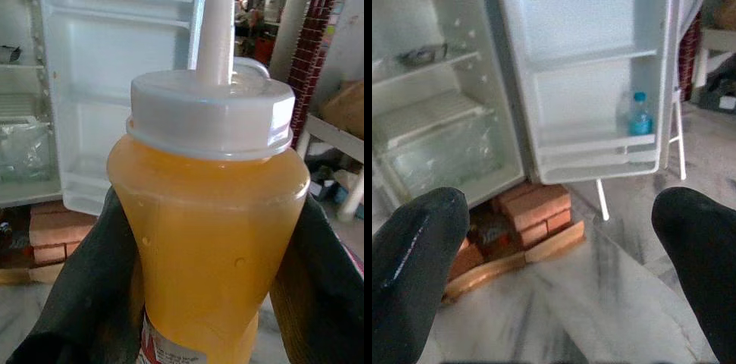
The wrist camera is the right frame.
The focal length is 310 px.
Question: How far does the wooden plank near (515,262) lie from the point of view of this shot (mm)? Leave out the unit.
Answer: 979

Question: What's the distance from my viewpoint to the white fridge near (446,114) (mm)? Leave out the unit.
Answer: 904

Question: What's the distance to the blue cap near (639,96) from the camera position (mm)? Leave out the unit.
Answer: 799

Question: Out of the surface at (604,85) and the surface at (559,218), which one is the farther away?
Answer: surface at (559,218)

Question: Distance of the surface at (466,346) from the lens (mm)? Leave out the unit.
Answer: 834

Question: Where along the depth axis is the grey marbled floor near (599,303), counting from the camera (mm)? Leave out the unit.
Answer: 892

